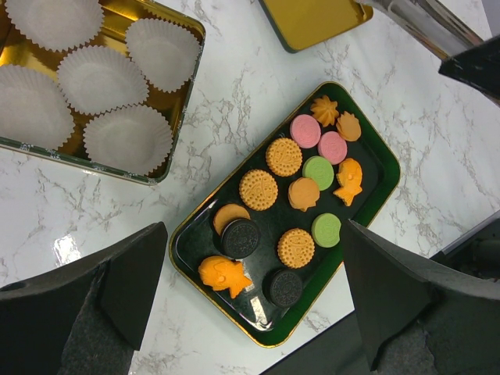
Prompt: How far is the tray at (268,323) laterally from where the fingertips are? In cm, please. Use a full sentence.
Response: Relative to the jaws, the side-to-side position of the tray at (268,323) is 1.8 cm to the right.

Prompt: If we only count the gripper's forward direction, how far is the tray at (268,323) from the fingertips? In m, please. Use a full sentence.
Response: To be level with the tray at (268,323), the gripper must still advance 0.027 m.

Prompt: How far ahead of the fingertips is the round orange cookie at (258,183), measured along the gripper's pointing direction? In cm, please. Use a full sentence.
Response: Only counting the approach direction, the round orange cookie at (258,183) is forward of the fingertip plane by 15.3 cm.

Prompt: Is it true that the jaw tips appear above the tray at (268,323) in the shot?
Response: Yes.

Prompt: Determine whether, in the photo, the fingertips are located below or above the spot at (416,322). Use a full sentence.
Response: In the photo, the fingertips are above the spot at (416,322).

